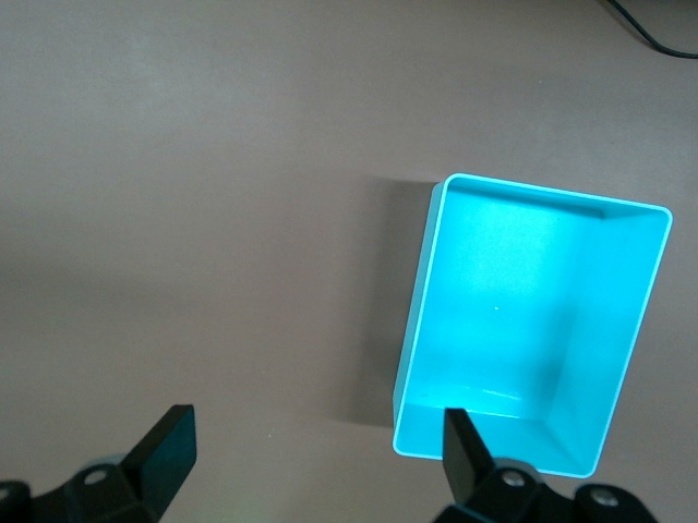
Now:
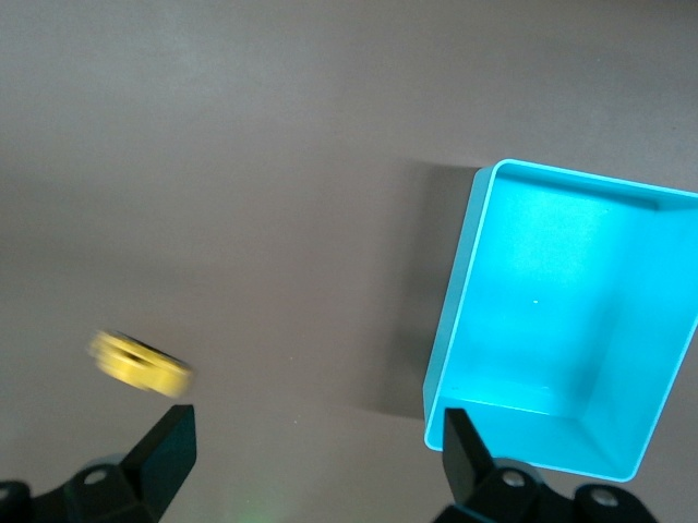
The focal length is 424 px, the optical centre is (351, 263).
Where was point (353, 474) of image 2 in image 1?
[328, 486]
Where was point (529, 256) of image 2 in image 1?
[487, 265]
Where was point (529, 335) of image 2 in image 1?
[492, 340]
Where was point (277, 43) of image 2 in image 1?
[241, 69]
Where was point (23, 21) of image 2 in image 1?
out of view
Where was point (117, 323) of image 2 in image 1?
[88, 343]
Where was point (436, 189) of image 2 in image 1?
[397, 203]
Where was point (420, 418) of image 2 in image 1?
[389, 426]
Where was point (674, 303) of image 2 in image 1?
[620, 304]
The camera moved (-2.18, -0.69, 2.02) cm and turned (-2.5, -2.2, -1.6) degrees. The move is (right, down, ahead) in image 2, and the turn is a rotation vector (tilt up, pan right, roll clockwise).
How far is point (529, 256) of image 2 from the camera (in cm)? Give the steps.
Same point in image 1: (487, 265)
Lens distortion: small
Corrected for the turn = (487, 265) rotated by (2.5, 2.2, 1.6) degrees = (505, 250)
Parallax in x = 505 - 529 = -24 px
Pixels from centre = 505 - 351 = 154 px
Depth = (focal length * move right - pixels from centre * move ahead) / parallax = (424 * (-2.18) - 154 * 2.02) / (-24) = (-924.32 - 311.08) / (-24) = -1235.4 / (-24) = 51.5 cm
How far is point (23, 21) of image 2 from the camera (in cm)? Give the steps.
Same point in image 1: out of view, so can't triangulate
Depth ≈ 47.0 cm
